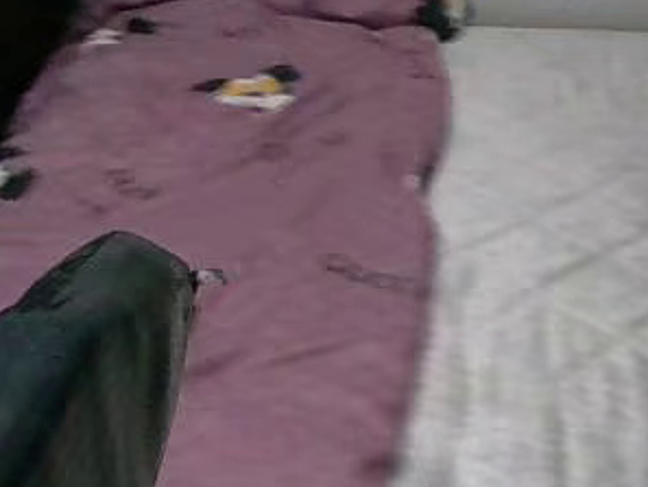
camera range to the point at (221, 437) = 62cm
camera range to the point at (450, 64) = 123cm
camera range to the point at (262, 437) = 61cm
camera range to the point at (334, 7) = 126cm
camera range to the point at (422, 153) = 95cm
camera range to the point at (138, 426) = 9cm
